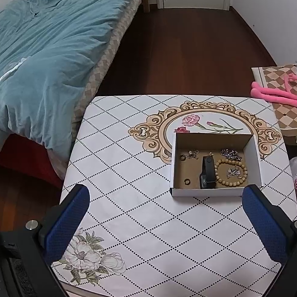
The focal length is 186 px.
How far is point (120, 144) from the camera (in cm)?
46.1
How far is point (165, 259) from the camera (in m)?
0.309
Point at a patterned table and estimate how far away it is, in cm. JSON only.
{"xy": [133, 198], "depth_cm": 38.5}
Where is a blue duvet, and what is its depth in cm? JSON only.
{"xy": [27, 68], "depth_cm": 40.2}
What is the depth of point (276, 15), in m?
1.028
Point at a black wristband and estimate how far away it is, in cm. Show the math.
Position in the image: (208, 172)
Opposite edges: (207, 155), (207, 189)
Span in the image = 189 - 155 = 34 px
Physical span ≈ 6.9 cm
Distance from the camera = focal length * physical span / span in the image = 186 * 6.9 / 34 = 37.7 cm
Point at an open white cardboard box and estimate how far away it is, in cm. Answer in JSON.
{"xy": [254, 155], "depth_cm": 36.2}
